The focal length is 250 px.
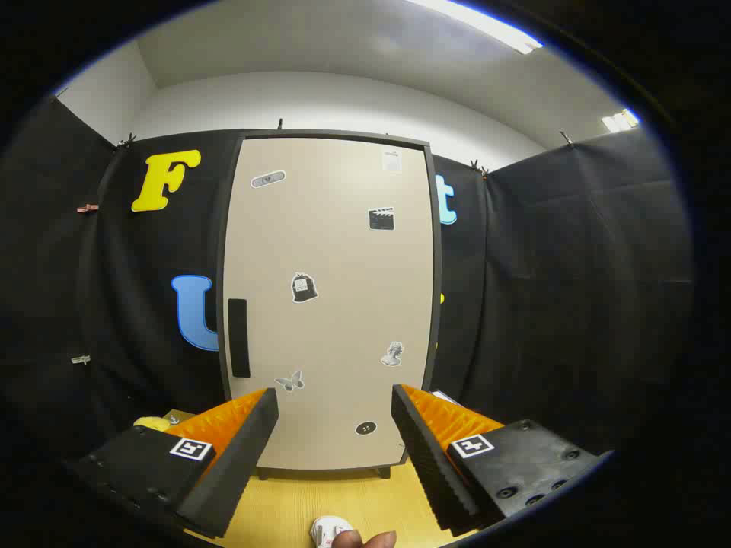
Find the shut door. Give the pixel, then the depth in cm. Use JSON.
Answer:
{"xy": [329, 305], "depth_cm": 38.1}

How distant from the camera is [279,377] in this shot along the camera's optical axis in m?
0.355

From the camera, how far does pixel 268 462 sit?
13.36 inches

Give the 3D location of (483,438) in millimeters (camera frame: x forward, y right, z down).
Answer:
(68, 49, 72)

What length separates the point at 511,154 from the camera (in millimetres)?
1339

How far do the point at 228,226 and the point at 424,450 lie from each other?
39.7cm

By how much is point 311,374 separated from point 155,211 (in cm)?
85.5

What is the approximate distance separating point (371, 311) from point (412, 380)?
171mm

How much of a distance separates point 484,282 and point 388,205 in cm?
86.8

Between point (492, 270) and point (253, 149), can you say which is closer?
point (253, 149)

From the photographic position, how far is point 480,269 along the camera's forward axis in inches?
42.32

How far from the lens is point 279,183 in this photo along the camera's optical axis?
1.194ft

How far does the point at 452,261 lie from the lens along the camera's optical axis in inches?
40.58

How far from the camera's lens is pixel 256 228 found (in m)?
0.355

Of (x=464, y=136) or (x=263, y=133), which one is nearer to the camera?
(x=263, y=133)

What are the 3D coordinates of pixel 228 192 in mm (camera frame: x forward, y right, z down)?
(342, -218, -156)

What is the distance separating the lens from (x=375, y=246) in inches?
15.78
